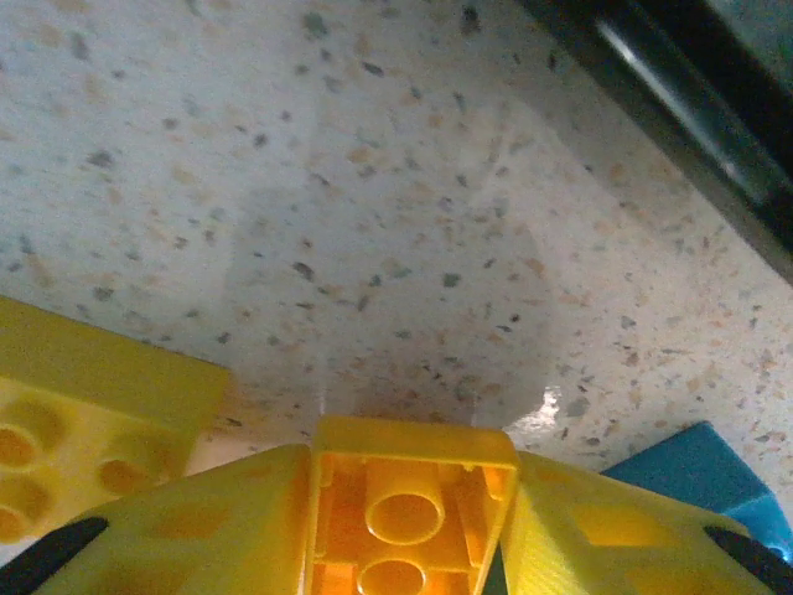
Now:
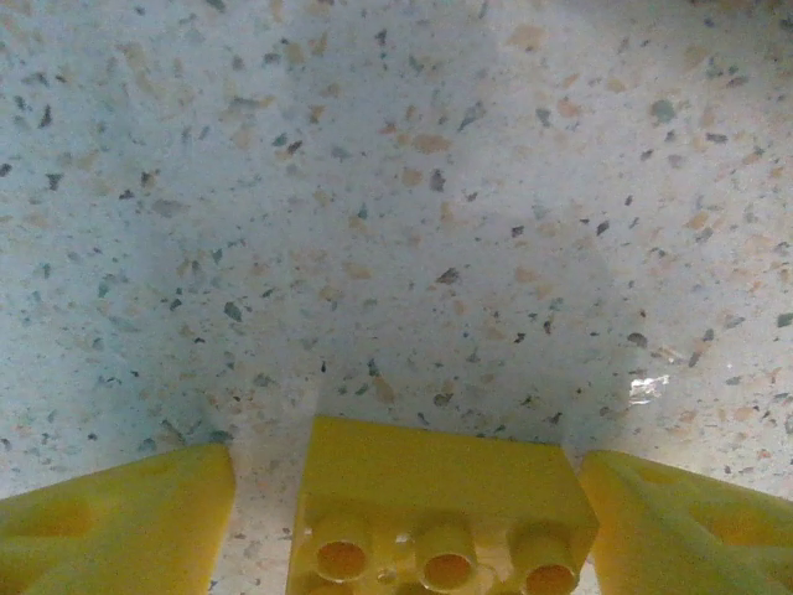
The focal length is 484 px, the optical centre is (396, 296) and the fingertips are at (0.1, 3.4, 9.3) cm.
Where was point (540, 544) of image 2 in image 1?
[126, 443]
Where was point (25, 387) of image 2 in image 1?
out of view
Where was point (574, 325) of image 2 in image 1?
[237, 241]
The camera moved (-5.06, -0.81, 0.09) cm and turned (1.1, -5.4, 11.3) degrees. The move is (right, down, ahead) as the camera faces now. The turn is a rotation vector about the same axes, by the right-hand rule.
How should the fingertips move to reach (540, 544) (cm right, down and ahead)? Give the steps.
Same point in image 1: (126, 443)
Lens distortion: small
Corrected for the turn = (126, 443) rotated by (-1.1, 5.4, -11.3) degrees = (214, 491)
Shift in x = 214 - 540 = -326 px
Pixels from centre = 214 - 396 = -182 px
Depth = (focal length * move right - pixels from centre * move ahead) / shift = (484 * (-5.06) - (-182) * 0.09) / (-326) = (-2449.04 - (-16.38)) / (-326) = -2432.66 / (-326) = 7.5 cm
Right of the camera = (x - centre x) * depth / focal length = (540 - 396) * 7.5 / 484 = 2.2 cm
Down from the camera = (y - centre y) * depth / focal length = (544 - 296) * 7.5 / 484 = 3.8 cm
From the fingertips = (right, down, depth) - fingertips = (2.2, 3.8, 7.5) - (0.1, 3.4, 9.3) = (2.1, 0.4, -1.8) cm
If I closed now, would that point be between the fingertips? maybe
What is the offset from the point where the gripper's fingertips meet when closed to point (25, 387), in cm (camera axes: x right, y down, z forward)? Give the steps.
Same point in image 1: out of view, so can't triangulate
Depth ~ 8.4 cm
Right of the camera = (x - centre x) * depth / focal length = (25 - 396) * 8.4 / 484 = -6.4 cm
Down from the camera = (y - centre y) * depth / focal length = (387 - 296) * 8.4 / 484 = 1.6 cm
From the fingertips = (right, down, depth) - fingertips = (-6.4, 1.6, 8.4) - (0.1, 3.4, 9.3) = (-6.5, -1.8, -0.9) cm
If I closed now, would that point be between the fingertips? no
